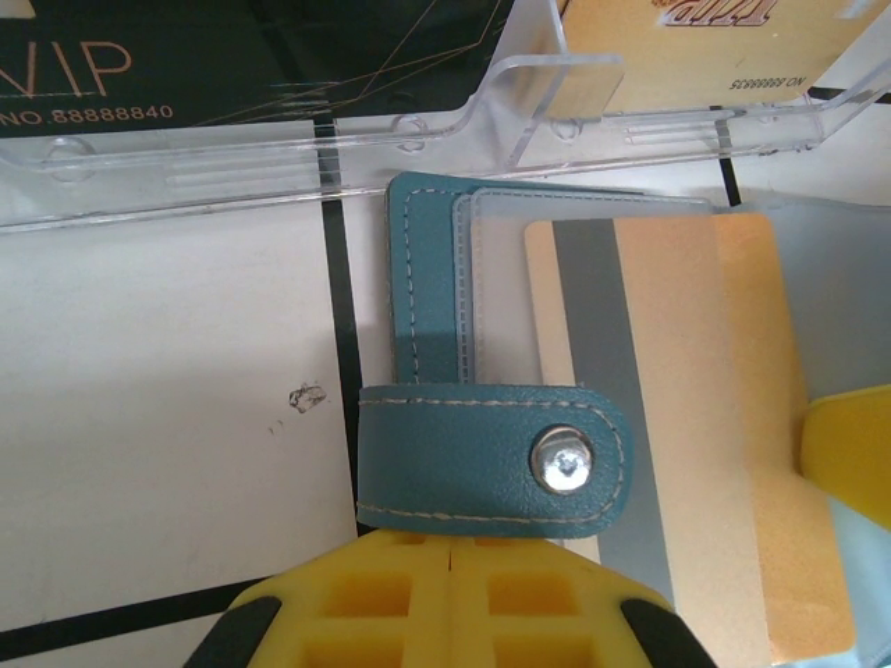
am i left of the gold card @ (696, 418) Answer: yes
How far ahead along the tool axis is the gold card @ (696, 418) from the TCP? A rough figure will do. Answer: 0.02 m
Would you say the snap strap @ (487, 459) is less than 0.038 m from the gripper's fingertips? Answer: yes
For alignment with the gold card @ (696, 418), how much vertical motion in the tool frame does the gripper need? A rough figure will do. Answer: 0.01 m up
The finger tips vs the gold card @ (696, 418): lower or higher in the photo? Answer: lower
